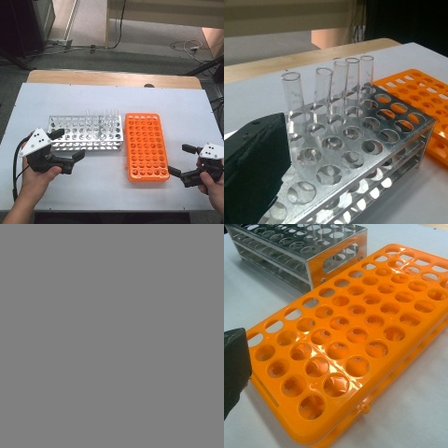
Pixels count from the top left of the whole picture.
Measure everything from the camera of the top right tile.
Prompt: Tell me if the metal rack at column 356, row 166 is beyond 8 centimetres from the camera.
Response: Yes

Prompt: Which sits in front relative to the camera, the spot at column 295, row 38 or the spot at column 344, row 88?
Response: spot at column 344, row 88

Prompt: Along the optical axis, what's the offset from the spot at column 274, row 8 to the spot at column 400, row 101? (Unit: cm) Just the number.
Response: -133.5

